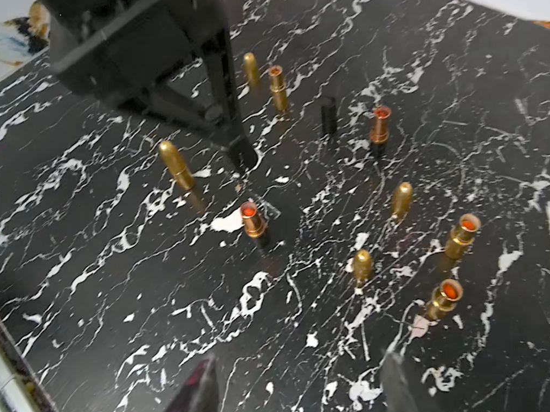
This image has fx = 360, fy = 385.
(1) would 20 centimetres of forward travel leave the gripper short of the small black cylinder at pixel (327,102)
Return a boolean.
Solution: true
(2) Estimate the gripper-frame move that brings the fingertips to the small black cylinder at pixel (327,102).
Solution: right 2.5 centimetres, down 4.1 centimetres and forward 35.9 centimetres
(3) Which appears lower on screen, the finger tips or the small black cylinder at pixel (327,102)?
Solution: the finger tips
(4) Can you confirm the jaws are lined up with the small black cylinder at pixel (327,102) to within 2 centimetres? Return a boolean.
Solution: false
